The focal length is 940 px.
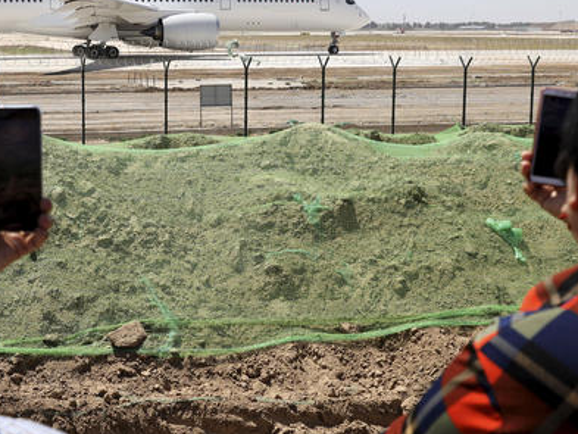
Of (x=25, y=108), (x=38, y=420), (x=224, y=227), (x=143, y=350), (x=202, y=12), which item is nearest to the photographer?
(x=25, y=108)

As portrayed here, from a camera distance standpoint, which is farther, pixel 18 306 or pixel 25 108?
pixel 18 306

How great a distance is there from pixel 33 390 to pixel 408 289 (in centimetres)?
308

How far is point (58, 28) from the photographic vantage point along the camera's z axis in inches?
1601

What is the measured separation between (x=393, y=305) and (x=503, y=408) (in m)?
5.55

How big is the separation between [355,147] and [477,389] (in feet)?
26.5

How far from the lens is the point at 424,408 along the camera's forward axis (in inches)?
74.8

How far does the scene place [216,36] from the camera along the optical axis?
123 ft

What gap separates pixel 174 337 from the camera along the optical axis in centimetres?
670

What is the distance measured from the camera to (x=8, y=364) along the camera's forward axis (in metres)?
6.34

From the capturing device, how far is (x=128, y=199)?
8321 mm

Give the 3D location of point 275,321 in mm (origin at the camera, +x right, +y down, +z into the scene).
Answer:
(-98, 768, 6904)

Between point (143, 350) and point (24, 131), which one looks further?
point (143, 350)

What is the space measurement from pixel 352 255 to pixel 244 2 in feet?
119

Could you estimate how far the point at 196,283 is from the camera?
7.41m

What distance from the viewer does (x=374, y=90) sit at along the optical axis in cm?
3070

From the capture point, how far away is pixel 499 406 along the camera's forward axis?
178cm

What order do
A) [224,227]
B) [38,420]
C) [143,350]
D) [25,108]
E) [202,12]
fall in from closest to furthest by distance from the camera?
[25,108]
[38,420]
[143,350]
[224,227]
[202,12]

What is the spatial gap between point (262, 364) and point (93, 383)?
116 centimetres

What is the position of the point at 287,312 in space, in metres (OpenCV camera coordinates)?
(-0.01, 0.73, 7.17)

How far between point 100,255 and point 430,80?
1125 inches

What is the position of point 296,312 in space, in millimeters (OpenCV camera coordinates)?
(55, 730, 7182)

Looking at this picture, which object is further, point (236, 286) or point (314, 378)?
point (236, 286)
